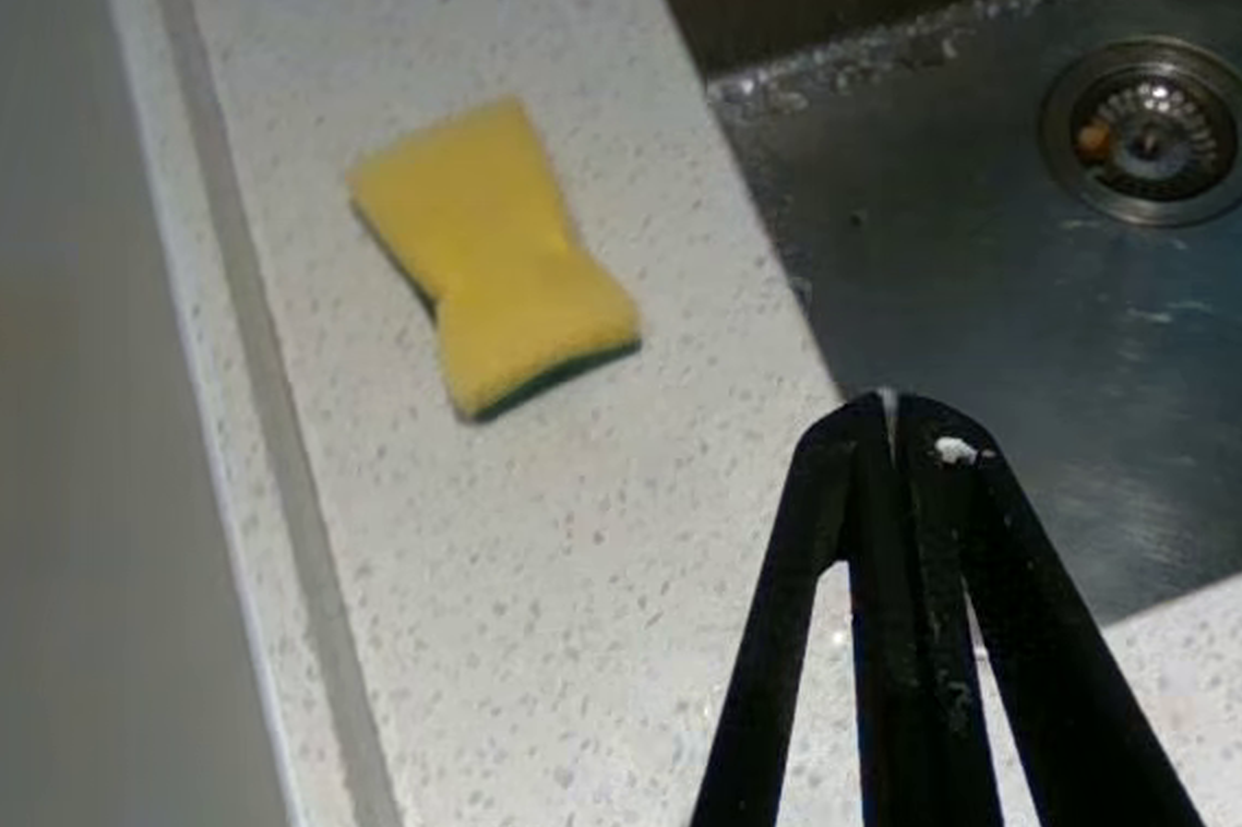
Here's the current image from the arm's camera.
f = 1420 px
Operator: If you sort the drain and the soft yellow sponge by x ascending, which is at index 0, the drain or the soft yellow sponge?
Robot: the soft yellow sponge
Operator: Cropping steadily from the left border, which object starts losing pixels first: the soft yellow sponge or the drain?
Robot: the soft yellow sponge
